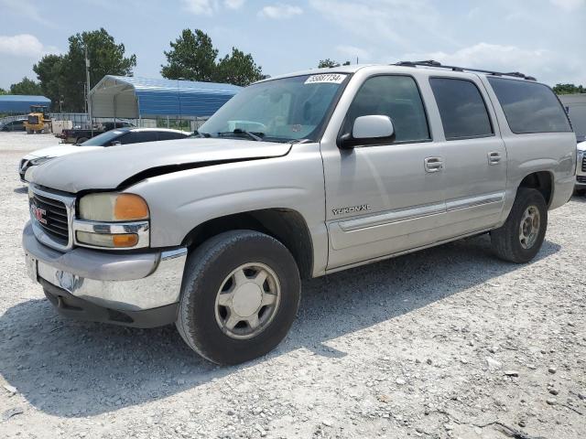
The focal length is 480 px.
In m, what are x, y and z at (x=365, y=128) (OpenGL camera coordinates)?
(0.47, 0.59, -3.11)

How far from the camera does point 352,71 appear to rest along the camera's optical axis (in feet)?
11.6

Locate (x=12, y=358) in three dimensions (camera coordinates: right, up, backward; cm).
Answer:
(-175, -87, -301)

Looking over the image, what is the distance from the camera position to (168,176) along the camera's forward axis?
8.40 feet

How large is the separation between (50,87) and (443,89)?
88679mm

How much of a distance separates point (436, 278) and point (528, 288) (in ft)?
2.63

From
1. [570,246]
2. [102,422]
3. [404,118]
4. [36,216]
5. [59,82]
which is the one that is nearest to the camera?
[102,422]

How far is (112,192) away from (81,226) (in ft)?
0.88

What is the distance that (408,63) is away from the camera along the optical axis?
4.12 meters

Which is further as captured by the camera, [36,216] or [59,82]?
[59,82]

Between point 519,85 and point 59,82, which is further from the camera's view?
point 59,82

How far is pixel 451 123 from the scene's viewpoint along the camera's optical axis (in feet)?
13.4

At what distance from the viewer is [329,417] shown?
244 cm

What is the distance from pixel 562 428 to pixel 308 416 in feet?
4.12

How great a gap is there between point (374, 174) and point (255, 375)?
5.12ft

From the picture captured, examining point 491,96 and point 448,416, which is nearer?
point 448,416

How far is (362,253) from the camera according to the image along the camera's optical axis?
3.46 meters

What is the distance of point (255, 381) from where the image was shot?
9.05 ft

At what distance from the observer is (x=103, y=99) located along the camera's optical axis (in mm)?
33969

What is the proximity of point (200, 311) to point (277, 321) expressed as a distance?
0.57 metres

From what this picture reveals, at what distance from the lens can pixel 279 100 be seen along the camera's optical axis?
12.2ft

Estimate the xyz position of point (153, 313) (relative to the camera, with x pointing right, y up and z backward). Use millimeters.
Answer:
(-744, -500, -2574)

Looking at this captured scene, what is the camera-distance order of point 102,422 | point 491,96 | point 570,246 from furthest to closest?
point 570,246 → point 491,96 → point 102,422
